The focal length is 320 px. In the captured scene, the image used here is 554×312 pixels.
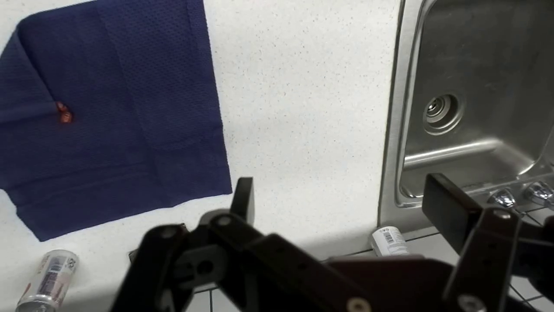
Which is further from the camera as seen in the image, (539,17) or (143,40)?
(539,17)

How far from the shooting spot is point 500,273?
0.257 feet

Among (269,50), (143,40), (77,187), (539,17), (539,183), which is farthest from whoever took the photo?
(539,183)

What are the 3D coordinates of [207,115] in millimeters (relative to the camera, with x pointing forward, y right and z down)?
(497, -115, -59)

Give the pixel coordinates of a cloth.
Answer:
(130,117)

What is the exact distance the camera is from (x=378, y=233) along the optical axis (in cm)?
70.5

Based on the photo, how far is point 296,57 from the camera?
48.9 centimetres

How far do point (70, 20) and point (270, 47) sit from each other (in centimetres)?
26.0

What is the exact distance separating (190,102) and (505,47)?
69.0 cm

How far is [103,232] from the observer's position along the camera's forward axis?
22.32 inches

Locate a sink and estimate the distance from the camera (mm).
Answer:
[400, 113], 581 mm

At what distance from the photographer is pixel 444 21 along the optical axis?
634 millimetres

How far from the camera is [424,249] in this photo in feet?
2.376

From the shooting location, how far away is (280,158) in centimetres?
57.2

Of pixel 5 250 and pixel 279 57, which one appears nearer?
pixel 279 57

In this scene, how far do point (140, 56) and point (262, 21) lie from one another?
178 millimetres

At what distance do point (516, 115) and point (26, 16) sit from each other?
984 mm

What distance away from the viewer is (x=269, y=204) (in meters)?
0.618

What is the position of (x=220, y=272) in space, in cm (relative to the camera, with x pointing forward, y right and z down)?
(11.1, -2.1, 4.2)
